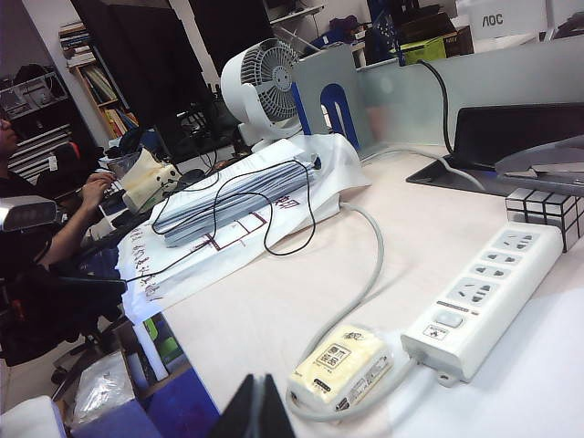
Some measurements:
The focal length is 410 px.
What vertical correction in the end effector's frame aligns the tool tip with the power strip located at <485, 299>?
down by 6.3 inches
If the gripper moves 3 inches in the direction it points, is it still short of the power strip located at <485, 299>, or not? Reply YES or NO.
YES
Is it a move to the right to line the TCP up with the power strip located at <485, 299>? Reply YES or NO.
YES
